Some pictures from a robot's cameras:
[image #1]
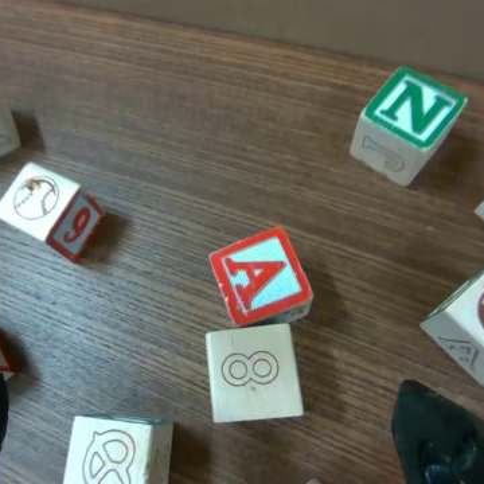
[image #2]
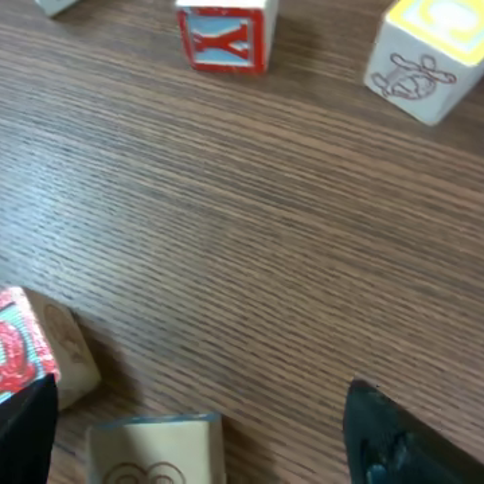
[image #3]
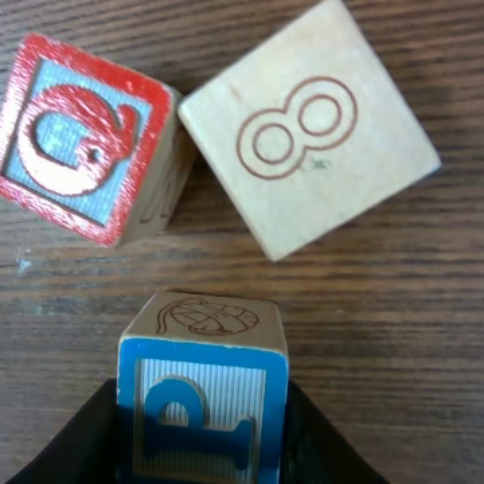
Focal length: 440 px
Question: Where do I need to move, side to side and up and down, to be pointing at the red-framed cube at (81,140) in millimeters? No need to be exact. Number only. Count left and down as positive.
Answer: 20, -56

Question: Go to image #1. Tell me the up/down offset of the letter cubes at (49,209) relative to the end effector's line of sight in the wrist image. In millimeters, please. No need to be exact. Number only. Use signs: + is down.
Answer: -8

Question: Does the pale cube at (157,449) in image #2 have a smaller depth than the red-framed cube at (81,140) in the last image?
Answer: no

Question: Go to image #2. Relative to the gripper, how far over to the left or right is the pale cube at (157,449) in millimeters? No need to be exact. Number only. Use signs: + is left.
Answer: 9

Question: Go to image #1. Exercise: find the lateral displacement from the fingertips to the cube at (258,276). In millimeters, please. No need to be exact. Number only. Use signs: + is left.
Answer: -20

